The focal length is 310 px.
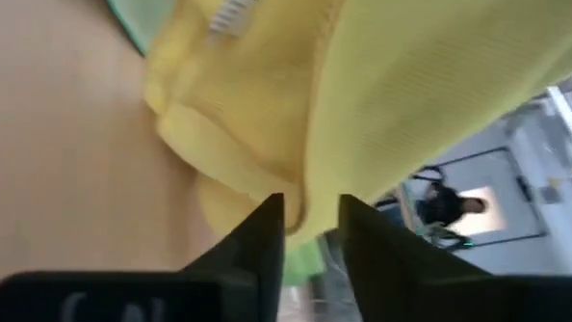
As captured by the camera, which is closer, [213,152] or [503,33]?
[503,33]

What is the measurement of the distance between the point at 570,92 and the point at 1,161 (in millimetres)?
4151

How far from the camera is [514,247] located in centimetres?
291.2

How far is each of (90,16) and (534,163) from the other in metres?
3.740

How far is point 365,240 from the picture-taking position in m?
0.079

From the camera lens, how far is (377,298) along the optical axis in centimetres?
7.1

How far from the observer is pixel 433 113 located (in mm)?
118

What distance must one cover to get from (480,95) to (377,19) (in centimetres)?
4.7

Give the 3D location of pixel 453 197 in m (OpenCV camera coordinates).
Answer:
(1.648, 0.357, 3.124)

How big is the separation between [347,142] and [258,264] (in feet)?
0.224

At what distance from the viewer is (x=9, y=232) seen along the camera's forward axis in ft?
0.438

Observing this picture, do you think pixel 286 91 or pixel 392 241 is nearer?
pixel 392 241

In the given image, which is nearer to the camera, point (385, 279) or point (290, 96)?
point (385, 279)

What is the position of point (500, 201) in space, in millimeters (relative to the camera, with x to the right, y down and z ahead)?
(2049, 383, 3030)

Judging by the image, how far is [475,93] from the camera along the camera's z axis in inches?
4.50

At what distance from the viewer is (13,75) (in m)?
0.154

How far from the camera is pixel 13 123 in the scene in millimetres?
148

